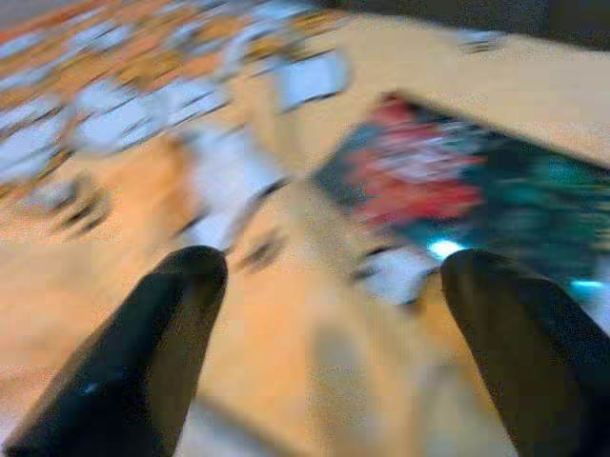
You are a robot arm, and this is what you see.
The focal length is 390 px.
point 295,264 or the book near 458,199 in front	Point 295,264.
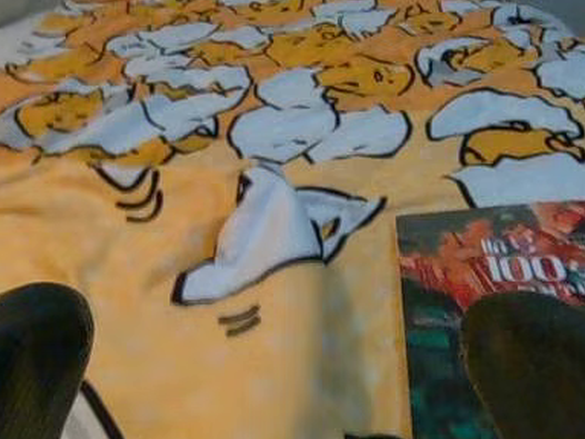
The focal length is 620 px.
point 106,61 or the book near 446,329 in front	The book near 446,329.
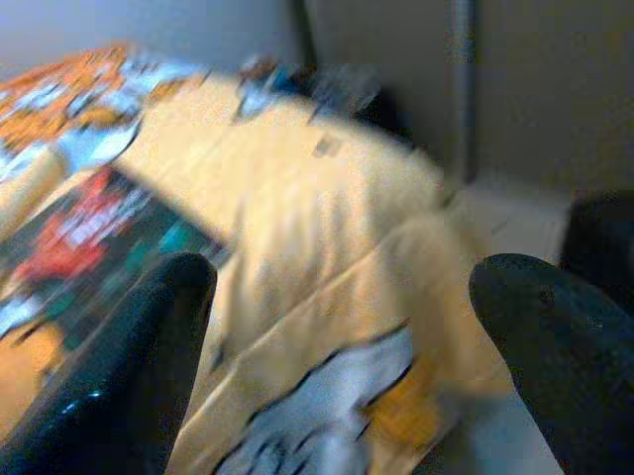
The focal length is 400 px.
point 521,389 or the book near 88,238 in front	Point 521,389.
